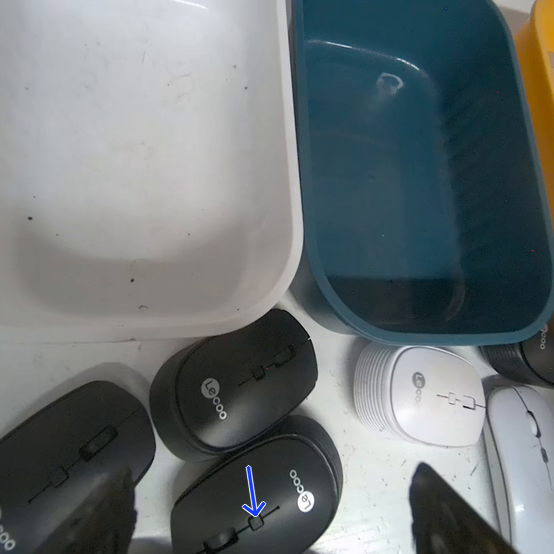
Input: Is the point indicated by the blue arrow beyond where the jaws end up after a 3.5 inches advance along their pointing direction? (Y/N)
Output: N
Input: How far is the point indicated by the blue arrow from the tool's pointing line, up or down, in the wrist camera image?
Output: down: 3 inches
